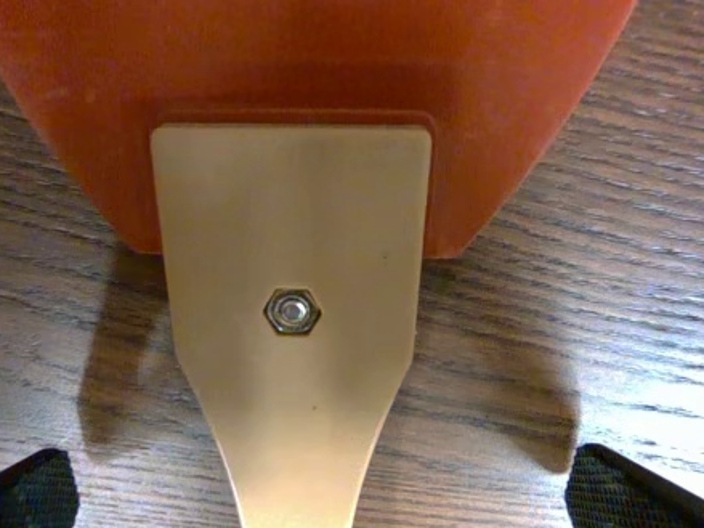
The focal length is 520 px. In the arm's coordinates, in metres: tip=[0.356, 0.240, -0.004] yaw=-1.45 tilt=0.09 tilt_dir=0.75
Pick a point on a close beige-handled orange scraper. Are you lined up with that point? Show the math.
Close beige-handled orange scraper: at (297, 138)
Spot straight below the gripper: (320, 474)
Gap right in the image ~ -0.002 m
Gap up in the image ~ 0.061 m
Image right, in the arm's axes = (cos(yaw), sin(yaw)) = (cos(-1.45), sin(-1.45)) = (0.121, -0.993)
Image up, in the arm's axes = (-sin(yaw), cos(yaw)) = (0.993, 0.121)
Move = gap right * image right + gap up * image up = -0.002 * (0.121, -0.993) + 0.061 * (0.993, 0.121) = (0.060, 0.009) m
Goal = tip + move = (0.356, 0.240) + (0.060, 0.009) = (0.416, 0.249) m
Distance to move = sqrt(0.060**2 + 0.009**2) = 0.061 m
Lined up (within 0.02 m)? 0.061 >= 0.02, so no
